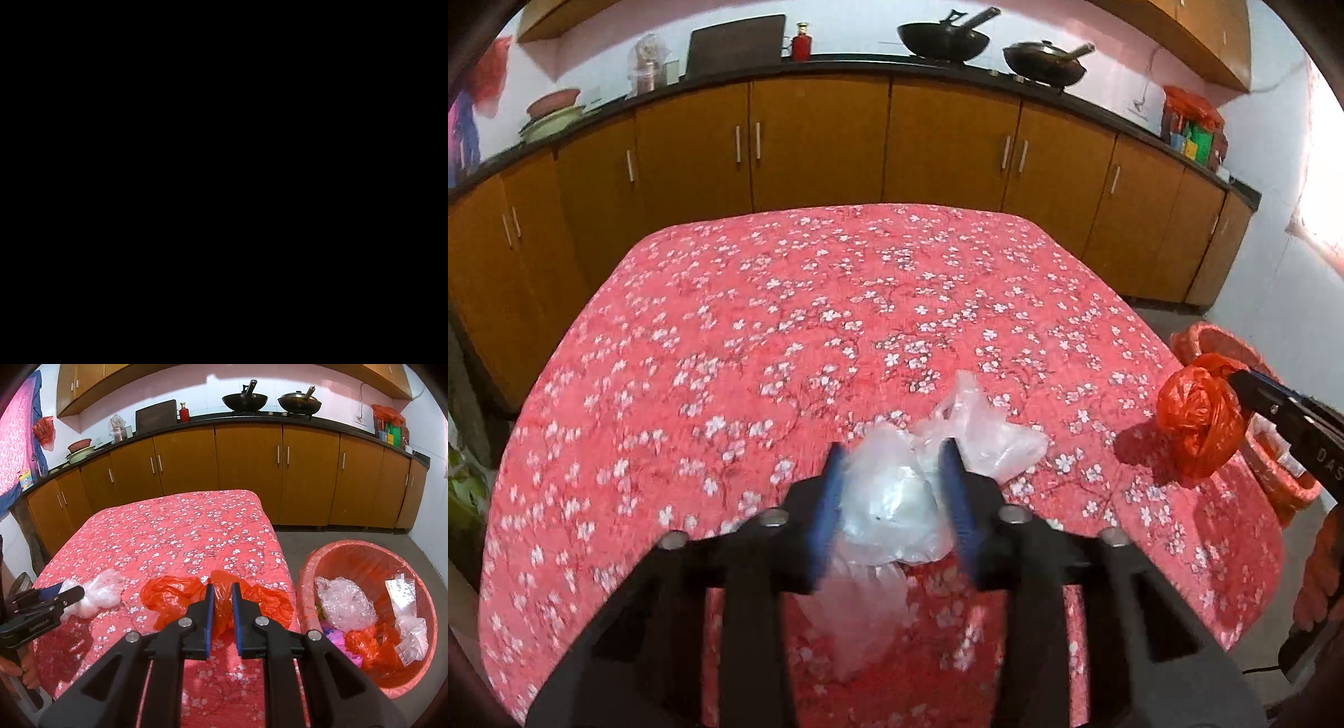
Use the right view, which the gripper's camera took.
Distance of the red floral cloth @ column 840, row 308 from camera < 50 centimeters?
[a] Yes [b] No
[a]

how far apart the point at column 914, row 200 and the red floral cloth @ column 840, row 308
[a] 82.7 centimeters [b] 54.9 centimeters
[a]

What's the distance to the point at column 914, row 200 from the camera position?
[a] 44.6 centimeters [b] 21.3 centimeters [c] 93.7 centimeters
[c]

